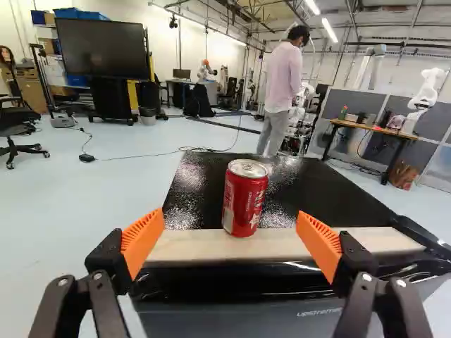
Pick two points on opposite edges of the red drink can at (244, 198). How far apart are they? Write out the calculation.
Physical size ≈ 5.7 cm
Edges: (223, 196), (263, 200)
Size in the image = √((263 - 223)² + (200 - 196)²) = 40 px
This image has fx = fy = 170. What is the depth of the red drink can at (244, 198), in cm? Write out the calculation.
Depth = focal length · physical size / size in the image = 170 · 5.7 / 40 = 24.2 cm
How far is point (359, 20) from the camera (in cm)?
577.2
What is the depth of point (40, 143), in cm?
244.9
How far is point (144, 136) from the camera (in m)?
3.207
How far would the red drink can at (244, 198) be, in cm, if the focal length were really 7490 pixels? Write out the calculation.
Depth = focal length · physical size / size in the image = 7490 · 5.7 / 40 = 1067.3 cm
